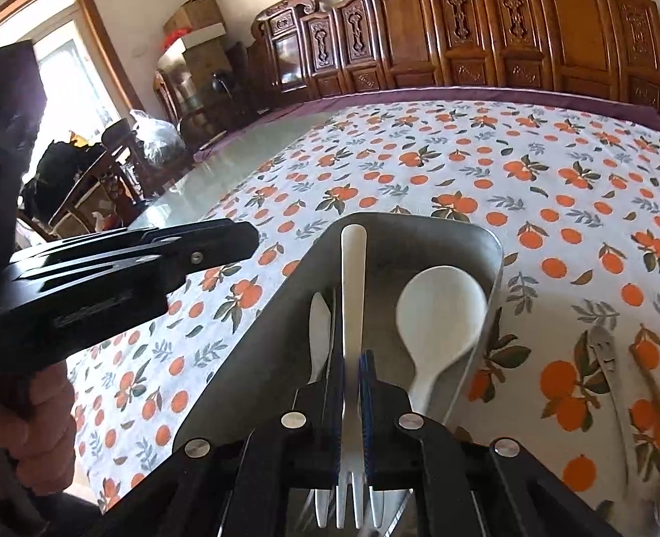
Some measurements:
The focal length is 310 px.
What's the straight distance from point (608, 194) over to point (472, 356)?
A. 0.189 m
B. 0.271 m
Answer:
B. 0.271 m
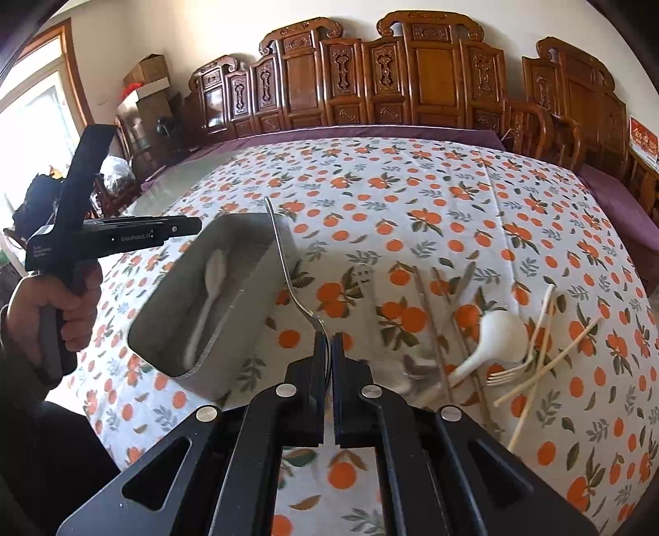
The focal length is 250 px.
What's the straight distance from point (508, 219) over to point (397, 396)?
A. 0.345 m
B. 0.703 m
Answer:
A. 0.345 m
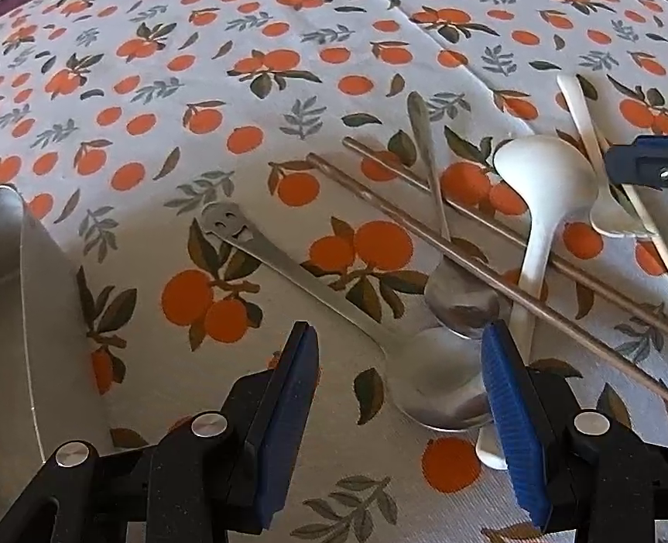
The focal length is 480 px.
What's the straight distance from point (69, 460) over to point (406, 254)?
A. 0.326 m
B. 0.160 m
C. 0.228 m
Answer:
B. 0.160 m
